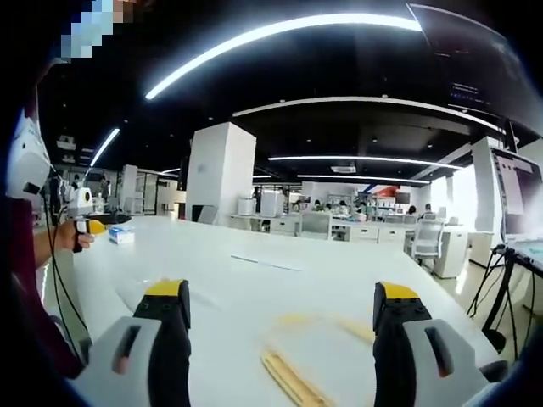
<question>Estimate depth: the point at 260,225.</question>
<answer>342.5 cm</answer>
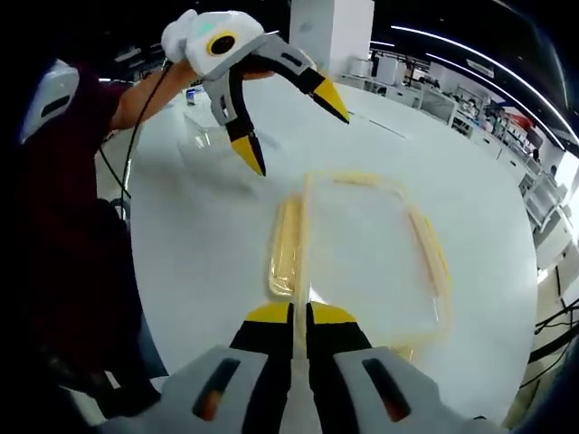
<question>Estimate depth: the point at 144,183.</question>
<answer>24.1 cm</answer>
